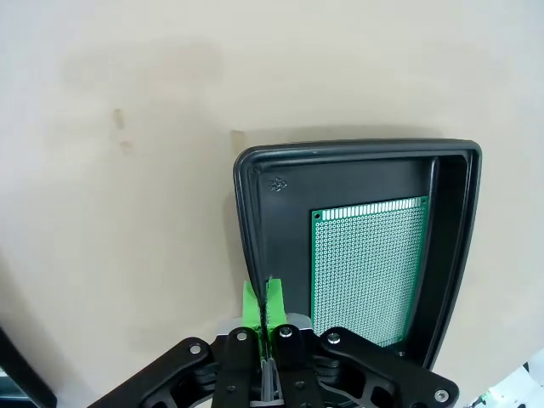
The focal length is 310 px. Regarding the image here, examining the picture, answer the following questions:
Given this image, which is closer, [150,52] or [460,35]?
[150,52]

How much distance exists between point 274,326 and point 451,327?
0.683ft

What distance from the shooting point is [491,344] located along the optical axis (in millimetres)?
270

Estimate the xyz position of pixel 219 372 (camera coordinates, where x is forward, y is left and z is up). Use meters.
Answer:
(0.085, 0.016, -0.051)

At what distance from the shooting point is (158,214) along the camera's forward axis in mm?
145

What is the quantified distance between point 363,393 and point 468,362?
291 millimetres

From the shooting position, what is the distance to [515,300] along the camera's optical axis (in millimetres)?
253

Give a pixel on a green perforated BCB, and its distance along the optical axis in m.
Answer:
(365, 263), 0.167 m

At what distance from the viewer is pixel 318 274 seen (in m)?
0.165

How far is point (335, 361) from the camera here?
0.092 m

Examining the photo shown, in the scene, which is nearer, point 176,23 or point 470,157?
point 176,23

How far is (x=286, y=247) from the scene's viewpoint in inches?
6.14

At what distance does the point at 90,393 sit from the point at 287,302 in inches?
6.63

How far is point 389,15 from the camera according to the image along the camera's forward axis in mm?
136

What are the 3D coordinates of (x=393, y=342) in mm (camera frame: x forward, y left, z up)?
(194, -87, -96)

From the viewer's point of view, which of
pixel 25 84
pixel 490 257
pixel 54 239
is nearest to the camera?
pixel 25 84

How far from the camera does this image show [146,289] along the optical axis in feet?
0.510

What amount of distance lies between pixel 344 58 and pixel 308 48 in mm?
20
